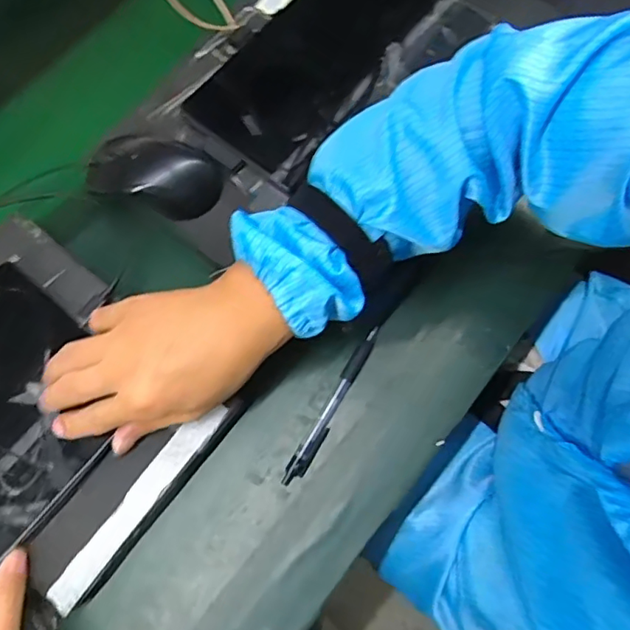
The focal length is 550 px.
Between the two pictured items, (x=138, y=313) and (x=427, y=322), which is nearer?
(x=138, y=313)

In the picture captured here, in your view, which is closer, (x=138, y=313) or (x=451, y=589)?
(x=138, y=313)

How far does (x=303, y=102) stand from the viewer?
0.825m

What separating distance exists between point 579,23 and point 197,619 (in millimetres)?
464

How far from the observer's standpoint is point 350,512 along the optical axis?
40.0 centimetres

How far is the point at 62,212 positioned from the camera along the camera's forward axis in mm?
466

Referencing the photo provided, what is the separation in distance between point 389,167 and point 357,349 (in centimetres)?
15.5

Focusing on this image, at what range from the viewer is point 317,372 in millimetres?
438

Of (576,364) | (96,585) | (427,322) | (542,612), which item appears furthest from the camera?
(576,364)

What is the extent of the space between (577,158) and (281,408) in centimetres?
26.8

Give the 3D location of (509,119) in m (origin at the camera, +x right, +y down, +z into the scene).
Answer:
(0.120, -0.121, 0.338)

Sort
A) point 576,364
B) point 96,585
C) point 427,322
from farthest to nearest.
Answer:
point 576,364 → point 427,322 → point 96,585

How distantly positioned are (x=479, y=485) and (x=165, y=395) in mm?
328

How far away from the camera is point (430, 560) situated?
52.9cm

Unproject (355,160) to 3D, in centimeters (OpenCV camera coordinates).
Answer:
(2.6, -9.9, 35.1)

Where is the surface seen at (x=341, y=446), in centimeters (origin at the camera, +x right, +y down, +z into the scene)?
(2.0, 10.1, 41.8)

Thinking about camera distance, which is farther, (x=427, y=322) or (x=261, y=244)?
(x=427, y=322)

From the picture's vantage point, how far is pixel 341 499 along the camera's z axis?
0.404m

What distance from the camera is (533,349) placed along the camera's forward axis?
586mm

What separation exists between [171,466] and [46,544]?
0.104 meters

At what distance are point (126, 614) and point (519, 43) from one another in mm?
466

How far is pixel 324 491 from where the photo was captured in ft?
1.334

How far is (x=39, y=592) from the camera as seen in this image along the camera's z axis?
37.7 cm
